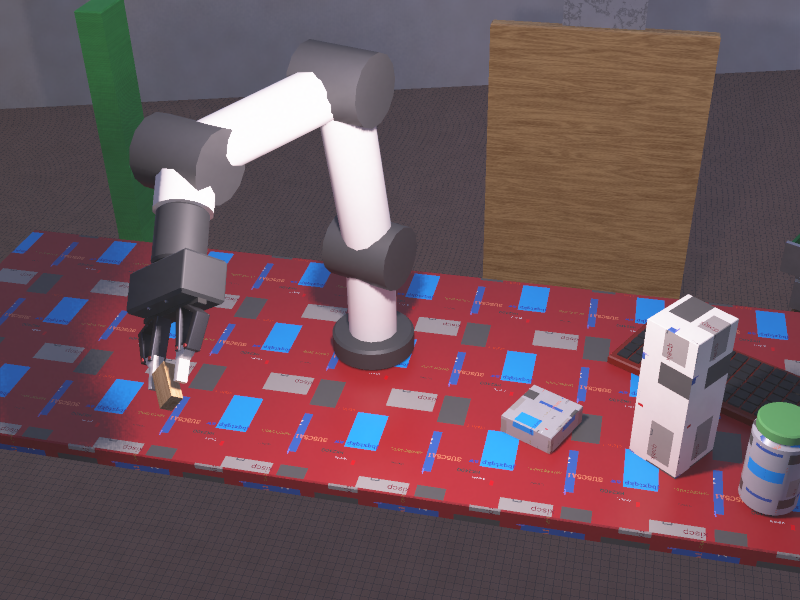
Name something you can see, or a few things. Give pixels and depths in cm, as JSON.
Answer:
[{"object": "box", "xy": [682, 384], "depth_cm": 121.5}]

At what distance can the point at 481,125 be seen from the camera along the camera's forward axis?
173.17 inches

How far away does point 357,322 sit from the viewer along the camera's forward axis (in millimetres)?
1474

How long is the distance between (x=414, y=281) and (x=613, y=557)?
1.062m

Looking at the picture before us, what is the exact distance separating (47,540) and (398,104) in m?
2.717

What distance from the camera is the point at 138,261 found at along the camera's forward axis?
1.750 meters

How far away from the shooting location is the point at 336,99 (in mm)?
1212

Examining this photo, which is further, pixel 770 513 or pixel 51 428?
pixel 51 428

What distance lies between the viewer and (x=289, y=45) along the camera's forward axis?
4.591 m

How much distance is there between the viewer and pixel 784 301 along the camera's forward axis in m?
3.250

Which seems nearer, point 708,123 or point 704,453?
point 704,453

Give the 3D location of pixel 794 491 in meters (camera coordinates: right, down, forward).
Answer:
(0.466, 0.226, 1.211)

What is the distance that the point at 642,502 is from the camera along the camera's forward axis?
1.257m

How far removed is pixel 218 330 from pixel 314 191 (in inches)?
94.38

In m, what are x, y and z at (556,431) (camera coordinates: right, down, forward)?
(0.202, 0.170, 1.326)

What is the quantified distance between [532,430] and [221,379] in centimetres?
45.6

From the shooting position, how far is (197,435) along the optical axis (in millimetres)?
1376
